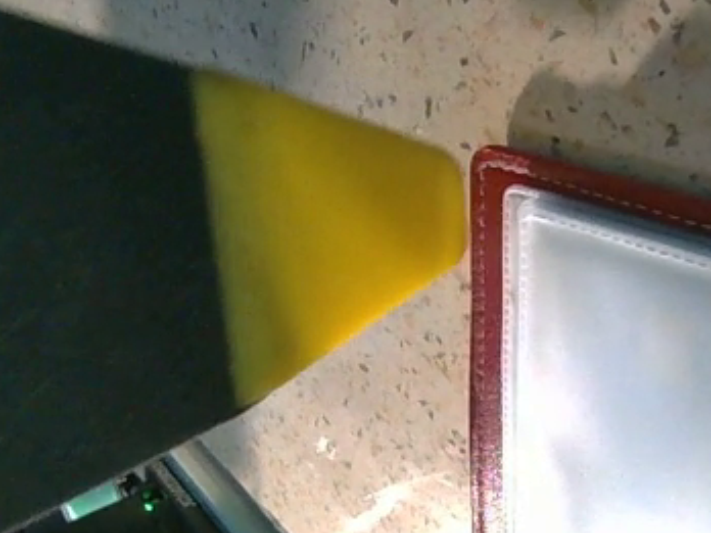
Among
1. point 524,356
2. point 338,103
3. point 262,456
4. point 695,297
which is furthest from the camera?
point 262,456

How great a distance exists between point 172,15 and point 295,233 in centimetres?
19.1

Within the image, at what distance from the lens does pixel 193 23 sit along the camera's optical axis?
24.9 cm

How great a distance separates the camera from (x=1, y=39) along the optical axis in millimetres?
83

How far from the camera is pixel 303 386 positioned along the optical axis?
0.258m

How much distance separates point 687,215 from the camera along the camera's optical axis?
11.5 centimetres

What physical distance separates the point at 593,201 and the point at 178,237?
73mm

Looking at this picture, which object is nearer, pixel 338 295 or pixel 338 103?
pixel 338 295

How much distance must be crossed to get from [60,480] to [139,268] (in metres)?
0.025

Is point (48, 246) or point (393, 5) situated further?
point (393, 5)

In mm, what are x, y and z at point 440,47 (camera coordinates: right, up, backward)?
(17, 42, -156)

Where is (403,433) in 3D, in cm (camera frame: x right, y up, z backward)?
(1.3, -4.5, -21.1)

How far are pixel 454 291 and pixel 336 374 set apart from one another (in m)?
0.073

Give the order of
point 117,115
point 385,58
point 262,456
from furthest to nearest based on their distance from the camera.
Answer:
point 262,456, point 385,58, point 117,115

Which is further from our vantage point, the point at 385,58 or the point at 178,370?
the point at 385,58

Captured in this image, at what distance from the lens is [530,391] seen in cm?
15.3

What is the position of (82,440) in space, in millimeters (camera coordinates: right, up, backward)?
(-29, -19, -88)

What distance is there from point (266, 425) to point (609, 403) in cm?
18.6

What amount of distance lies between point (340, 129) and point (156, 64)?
2.0 cm

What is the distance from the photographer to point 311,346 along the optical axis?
9.0cm

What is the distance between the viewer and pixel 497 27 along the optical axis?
0.462ft

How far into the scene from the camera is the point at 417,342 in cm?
19.2

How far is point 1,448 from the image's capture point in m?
0.088
